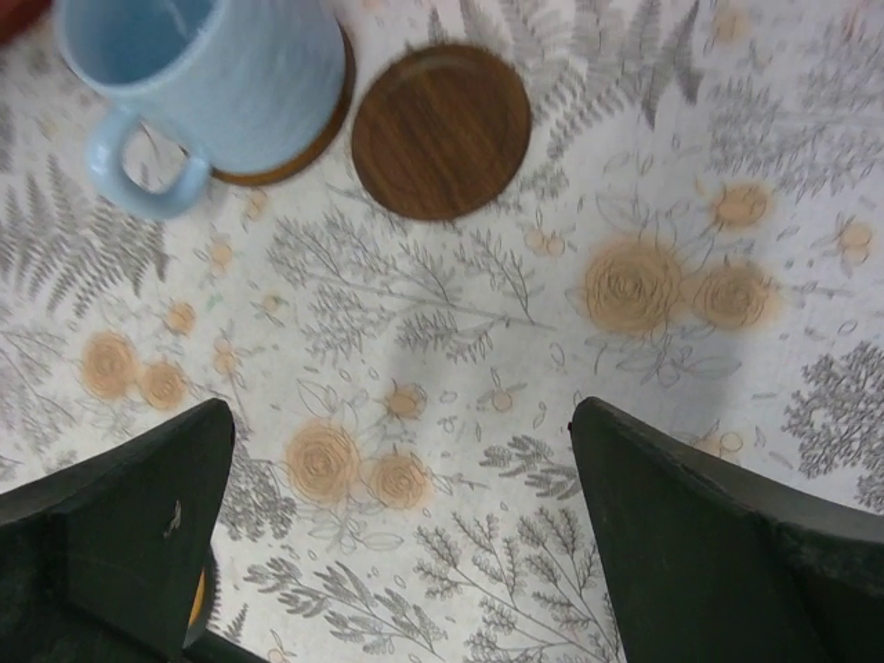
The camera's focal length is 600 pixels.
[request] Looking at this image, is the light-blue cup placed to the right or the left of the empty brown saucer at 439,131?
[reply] Left.
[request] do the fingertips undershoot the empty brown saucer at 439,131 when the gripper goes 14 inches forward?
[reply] Nope.
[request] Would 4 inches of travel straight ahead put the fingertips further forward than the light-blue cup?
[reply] Nope.
